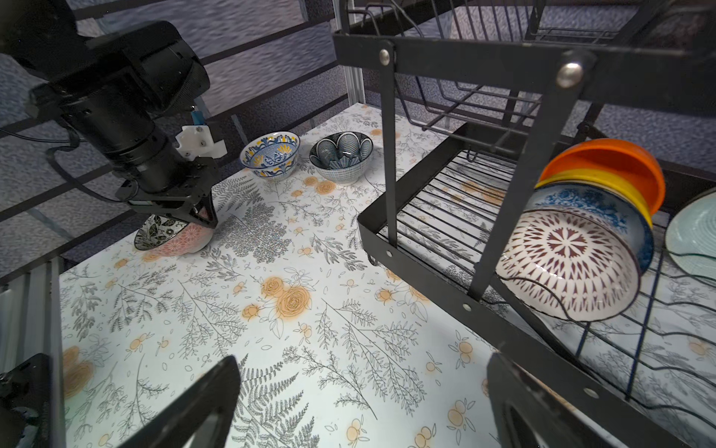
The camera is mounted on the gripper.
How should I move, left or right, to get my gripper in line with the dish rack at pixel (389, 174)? right
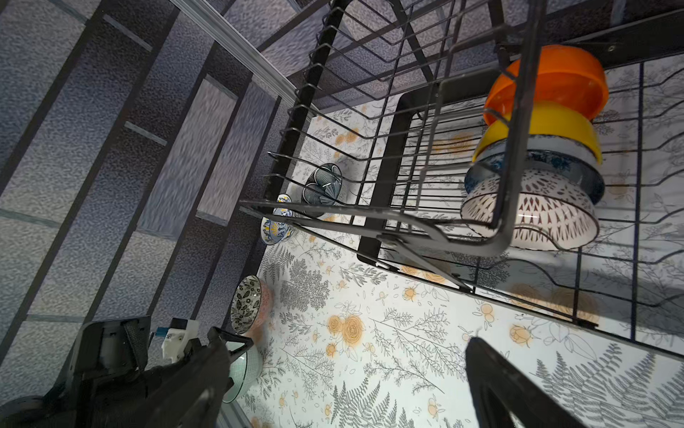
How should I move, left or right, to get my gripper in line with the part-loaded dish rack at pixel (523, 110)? right
